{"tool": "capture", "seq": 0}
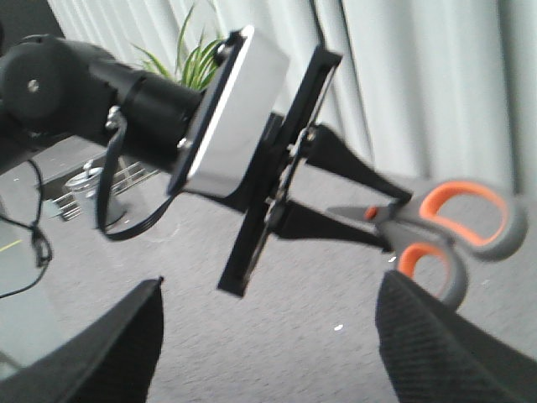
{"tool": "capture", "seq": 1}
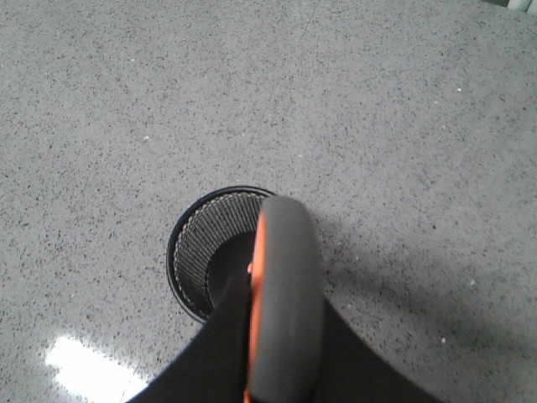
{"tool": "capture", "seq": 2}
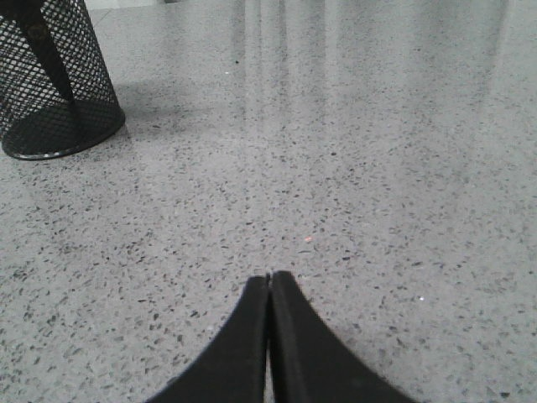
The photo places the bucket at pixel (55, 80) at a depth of 26.0 centimetres.
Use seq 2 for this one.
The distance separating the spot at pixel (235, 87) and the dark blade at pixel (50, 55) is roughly 13.1 centimetres.
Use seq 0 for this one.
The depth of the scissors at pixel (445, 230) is 22.9 centimetres.
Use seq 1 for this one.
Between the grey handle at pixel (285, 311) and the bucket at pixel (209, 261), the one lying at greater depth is the bucket.
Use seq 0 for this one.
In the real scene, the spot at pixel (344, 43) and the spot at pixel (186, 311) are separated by 54.1 centimetres, point to point.
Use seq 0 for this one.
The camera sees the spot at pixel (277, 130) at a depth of 24.9 centimetres.
